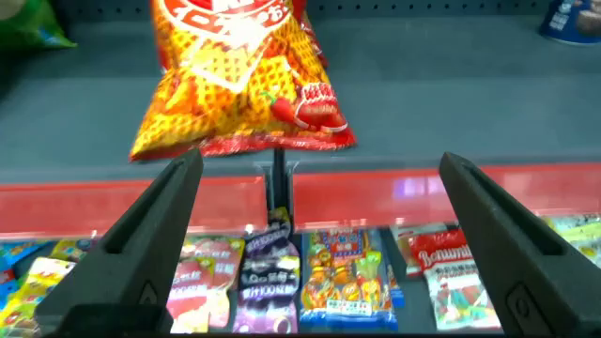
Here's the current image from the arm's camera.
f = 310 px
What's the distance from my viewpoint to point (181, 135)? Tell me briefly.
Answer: The distance between the lens and point (181, 135) is 19.5cm.
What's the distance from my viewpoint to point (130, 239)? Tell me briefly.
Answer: The distance between the lens and point (130, 239) is 8.3cm.
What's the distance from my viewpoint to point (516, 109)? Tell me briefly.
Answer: The distance between the lens and point (516, 109) is 26.1cm.
